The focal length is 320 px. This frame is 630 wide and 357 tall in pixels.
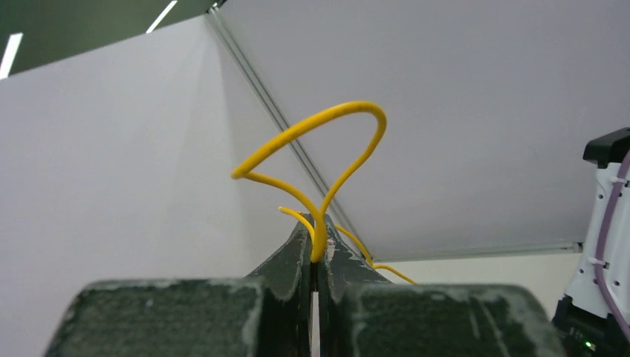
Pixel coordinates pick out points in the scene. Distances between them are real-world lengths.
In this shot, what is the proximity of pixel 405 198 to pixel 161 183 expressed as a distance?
677mm

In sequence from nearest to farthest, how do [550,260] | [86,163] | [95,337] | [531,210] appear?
1. [95,337]
2. [86,163]
3. [550,260]
4. [531,210]

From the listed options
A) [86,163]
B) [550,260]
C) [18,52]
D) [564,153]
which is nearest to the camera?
[86,163]

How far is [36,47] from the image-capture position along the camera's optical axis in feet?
7.711

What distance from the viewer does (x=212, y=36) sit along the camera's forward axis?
88.0cm

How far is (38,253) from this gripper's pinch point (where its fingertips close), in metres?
0.605

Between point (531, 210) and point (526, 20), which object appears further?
point (531, 210)

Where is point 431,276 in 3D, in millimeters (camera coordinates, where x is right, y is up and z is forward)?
(325, -283, 934)

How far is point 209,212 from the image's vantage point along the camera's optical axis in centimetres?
77.9

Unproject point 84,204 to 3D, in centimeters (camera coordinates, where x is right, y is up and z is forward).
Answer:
(-43.5, -4.6, 58.6)

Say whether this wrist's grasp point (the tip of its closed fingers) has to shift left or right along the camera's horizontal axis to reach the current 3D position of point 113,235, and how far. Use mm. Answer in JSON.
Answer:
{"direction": "left", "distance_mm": 395}

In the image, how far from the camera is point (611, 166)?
377 millimetres

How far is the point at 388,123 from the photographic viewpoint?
0.875m

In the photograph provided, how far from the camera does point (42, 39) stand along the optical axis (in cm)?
231.7

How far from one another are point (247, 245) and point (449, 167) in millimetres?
578

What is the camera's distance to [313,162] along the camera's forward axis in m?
1.077

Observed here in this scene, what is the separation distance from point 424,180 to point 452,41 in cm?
38.1

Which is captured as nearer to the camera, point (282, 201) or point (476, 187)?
point (476, 187)

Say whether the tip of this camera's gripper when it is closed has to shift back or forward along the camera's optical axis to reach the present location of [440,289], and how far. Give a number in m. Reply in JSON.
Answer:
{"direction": "back", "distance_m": 0.116}

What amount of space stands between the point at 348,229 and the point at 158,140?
27.73 inches

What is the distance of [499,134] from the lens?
761mm

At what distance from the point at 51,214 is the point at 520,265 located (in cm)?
102.0

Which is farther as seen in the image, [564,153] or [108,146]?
[564,153]

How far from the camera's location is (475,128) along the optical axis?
0.778 m

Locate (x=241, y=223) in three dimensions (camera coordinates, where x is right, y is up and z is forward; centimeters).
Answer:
(-20.5, -11.6, 84.3)

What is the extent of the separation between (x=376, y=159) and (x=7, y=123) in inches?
31.90

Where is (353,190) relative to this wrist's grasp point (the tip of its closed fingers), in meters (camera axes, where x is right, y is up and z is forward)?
(0.112, -0.017, 0.920)
